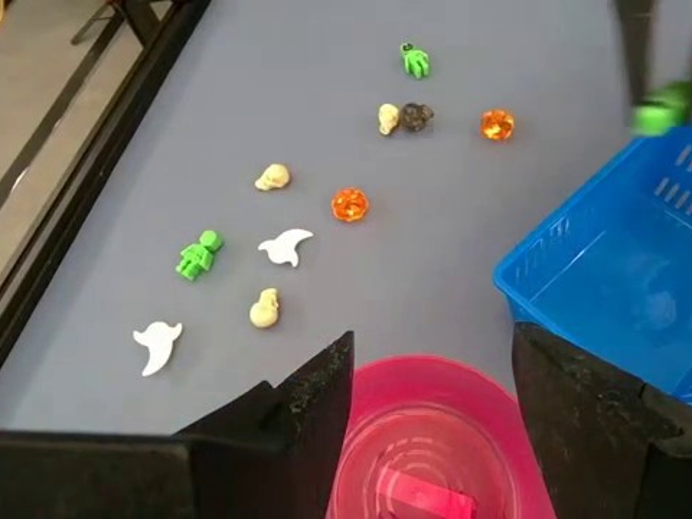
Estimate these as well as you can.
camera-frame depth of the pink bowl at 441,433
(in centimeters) Around 23.7 centimeters.
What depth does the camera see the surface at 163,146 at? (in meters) I'd estimate 0.384 meters.
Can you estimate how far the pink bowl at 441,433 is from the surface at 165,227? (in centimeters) About 23.5 centimeters apart.
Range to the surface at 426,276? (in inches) It's about 11.3 inches away.
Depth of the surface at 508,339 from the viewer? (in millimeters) It's about 259 millimeters away.
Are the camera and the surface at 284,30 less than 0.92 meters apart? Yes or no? Yes.
